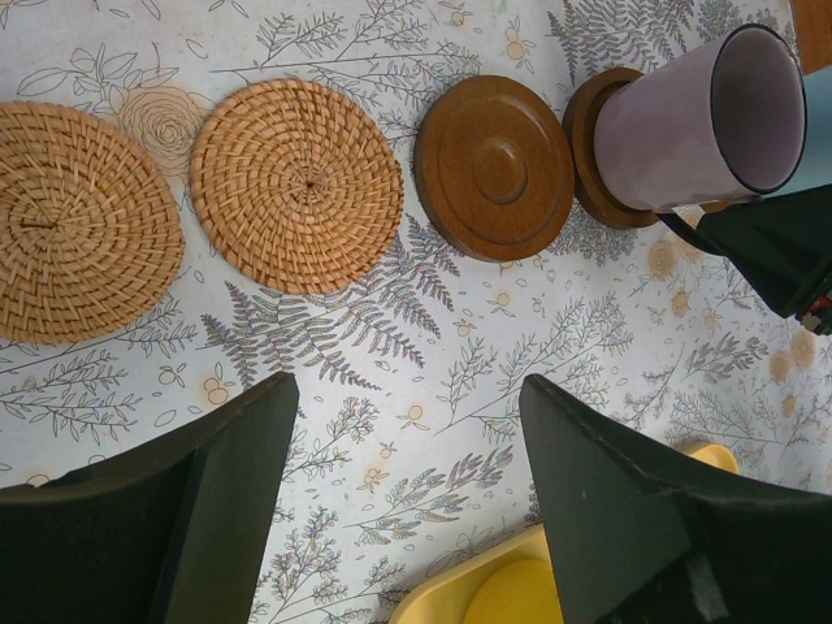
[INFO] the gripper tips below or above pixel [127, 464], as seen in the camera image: above
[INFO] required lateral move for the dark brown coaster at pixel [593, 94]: right
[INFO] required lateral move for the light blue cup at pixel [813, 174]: right
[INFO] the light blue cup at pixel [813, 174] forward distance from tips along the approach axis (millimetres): 208
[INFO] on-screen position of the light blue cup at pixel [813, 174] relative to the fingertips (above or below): above
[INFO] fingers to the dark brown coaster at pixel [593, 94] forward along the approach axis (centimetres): 24
